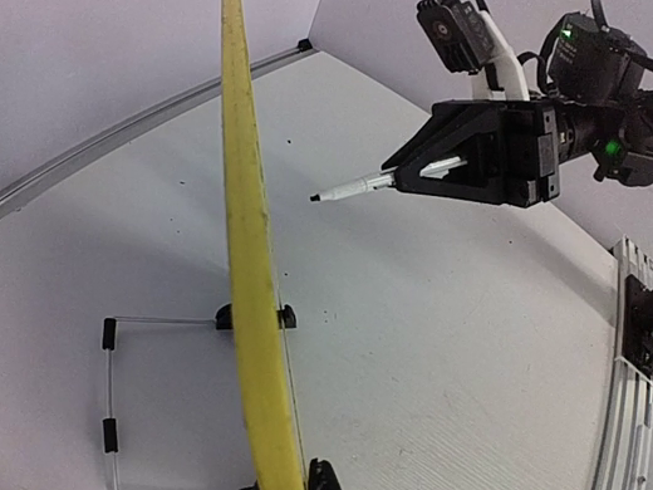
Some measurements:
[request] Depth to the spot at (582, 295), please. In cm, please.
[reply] About 57.9 centimeters.
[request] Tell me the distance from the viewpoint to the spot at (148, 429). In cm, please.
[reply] About 29.8 centimeters.
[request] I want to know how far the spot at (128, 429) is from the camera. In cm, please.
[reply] About 29.3 centimeters.
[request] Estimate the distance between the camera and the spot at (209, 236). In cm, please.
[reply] About 43.4 centimeters.
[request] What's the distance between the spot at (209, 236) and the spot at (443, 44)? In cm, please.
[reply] About 29.5 centimeters.
